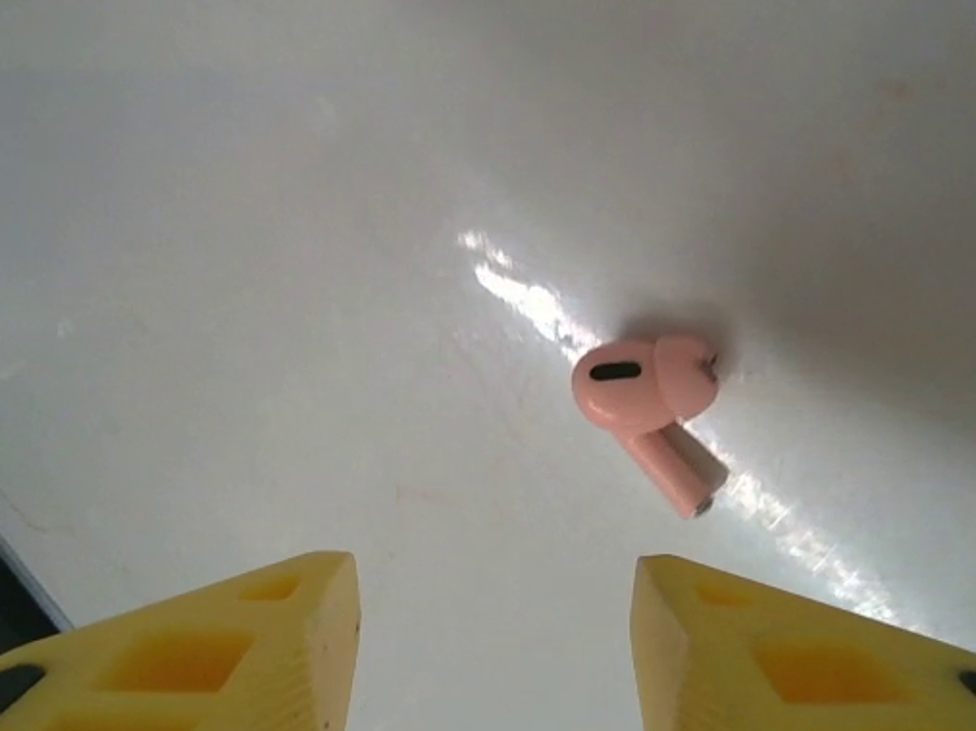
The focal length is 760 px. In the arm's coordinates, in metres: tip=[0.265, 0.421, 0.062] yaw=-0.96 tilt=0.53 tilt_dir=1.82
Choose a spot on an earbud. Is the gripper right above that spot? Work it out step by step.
Earbud: pixel (636, 385)
Where the gripper would land: (621, 444)
Error right in the picture: about 0.005 m
Error up in the picture: about 0.015 m
Picture right, in the arm's axes = (cos(yaw), sin(yaw)) = (cos(-0.96), sin(-0.96)) = (0.574, -0.819)
Picture up, in the arm's axes = (-sin(yaw), cos(yaw)) = (0.819, 0.574)
Move = error right * picture right + error up * picture up = 0.005 * (0.574, -0.819) + 0.015 * (0.819, 0.574) = (0.015, 0.005) m
New position = tip + move = (0.265, 0.421) + (0.015, 0.005) = (0.280, 0.426) m
Distance to move = sqrt(0.015^2 + 0.005^2) = 0.016 m
Lined up (within 0.02 m)? 0.016 < 0.02, so yes
